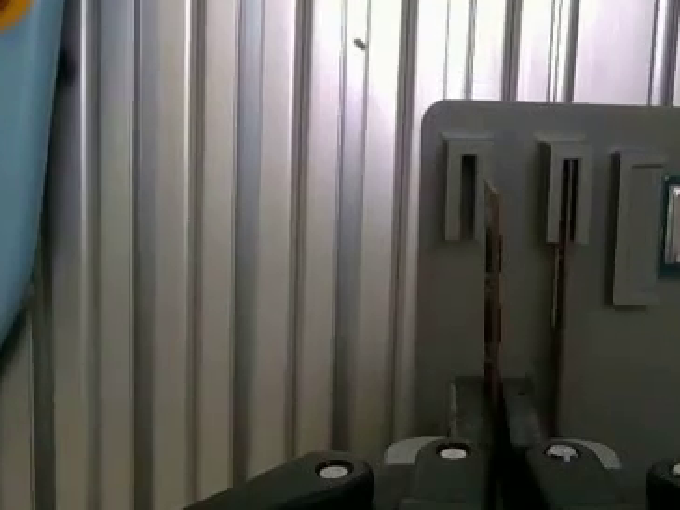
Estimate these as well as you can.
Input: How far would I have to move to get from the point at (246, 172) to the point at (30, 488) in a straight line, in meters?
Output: distance from the point at (246, 172) to the point at (30, 488) is roughly 0.157 meters
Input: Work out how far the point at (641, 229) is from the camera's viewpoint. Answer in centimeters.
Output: The point at (641, 229) is at a depth of 26.2 centimeters.
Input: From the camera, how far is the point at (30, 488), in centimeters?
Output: Looking through the camera, the point at (30, 488) is about 32.2 centimeters away.
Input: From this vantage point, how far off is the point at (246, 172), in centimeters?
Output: The point at (246, 172) appears at a camera distance of 28.9 centimeters.
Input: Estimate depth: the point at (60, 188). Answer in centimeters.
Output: In this image, the depth of the point at (60, 188) is roughly 29.8 centimeters.
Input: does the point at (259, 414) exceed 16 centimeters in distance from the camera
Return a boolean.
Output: true
